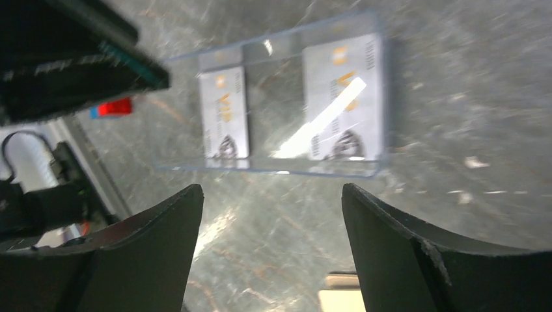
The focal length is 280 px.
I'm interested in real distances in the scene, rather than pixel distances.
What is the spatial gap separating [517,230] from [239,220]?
0.742 feet

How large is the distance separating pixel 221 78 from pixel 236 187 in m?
0.112

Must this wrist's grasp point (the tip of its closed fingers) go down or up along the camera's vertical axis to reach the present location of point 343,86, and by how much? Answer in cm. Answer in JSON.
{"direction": "up", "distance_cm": 6.7}

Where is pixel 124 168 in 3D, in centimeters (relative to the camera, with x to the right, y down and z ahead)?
(-20.8, 1.6, 38.5)

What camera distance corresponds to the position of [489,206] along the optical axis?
18.7 cm

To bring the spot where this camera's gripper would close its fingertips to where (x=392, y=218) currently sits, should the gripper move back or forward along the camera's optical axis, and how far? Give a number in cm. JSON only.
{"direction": "back", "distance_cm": 5.5}

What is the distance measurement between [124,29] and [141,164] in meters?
0.201

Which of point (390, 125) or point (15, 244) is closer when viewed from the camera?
point (390, 125)

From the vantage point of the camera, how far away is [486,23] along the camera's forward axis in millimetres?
176

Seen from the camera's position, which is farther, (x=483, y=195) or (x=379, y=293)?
(x=483, y=195)

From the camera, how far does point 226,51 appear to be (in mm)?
277

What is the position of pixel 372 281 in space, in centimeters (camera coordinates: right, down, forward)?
(3.6, 4.7, 10.5)

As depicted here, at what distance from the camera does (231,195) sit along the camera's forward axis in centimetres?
29.7

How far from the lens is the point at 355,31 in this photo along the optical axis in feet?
0.706

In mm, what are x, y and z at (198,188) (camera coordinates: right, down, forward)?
(-38, 16, 141)

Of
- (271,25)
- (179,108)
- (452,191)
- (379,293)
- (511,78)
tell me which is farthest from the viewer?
(179,108)

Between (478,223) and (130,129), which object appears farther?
(130,129)

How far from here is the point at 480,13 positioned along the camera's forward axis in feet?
0.581

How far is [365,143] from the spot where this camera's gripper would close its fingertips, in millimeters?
87

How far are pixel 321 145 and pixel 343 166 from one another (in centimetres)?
3.3

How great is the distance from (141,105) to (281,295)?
27.7 centimetres

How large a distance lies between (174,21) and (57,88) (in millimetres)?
206

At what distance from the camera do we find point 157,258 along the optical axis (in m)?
0.091

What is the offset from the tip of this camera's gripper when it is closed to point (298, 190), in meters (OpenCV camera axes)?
(0.023, 0.013, 0.108)

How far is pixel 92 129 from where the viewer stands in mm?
412

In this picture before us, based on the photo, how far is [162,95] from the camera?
0.330m

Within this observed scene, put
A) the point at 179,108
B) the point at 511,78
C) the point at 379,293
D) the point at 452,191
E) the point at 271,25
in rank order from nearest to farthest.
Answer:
1. the point at 379,293
2. the point at 511,78
3. the point at 452,191
4. the point at 271,25
5. the point at 179,108
